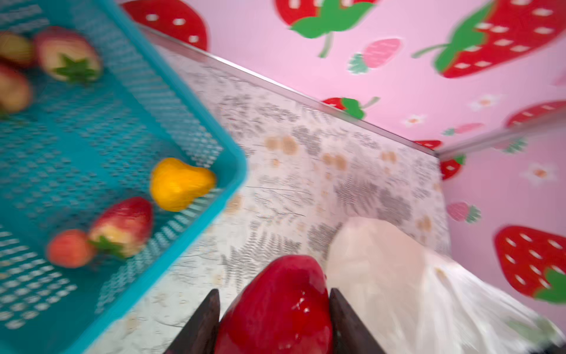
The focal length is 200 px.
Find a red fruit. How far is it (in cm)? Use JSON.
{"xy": [276, 319], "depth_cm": 7.2}
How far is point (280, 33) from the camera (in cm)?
36.0
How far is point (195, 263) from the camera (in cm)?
30.7
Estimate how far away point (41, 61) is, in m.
0.235
